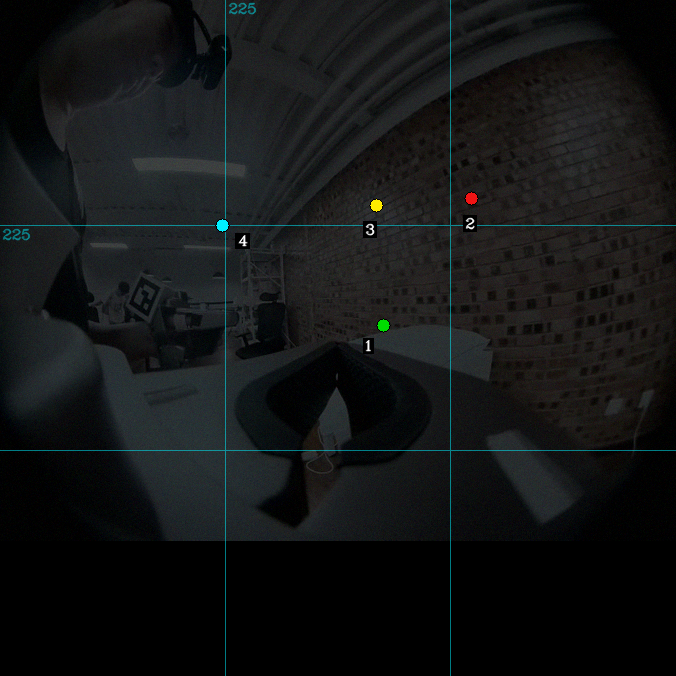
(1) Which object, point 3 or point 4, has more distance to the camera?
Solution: point 4
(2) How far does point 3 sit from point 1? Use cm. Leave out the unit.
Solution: 91.1
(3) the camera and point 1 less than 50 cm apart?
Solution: No.
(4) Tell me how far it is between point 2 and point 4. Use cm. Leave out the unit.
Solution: 449.8
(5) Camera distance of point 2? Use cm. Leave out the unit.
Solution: 66.5
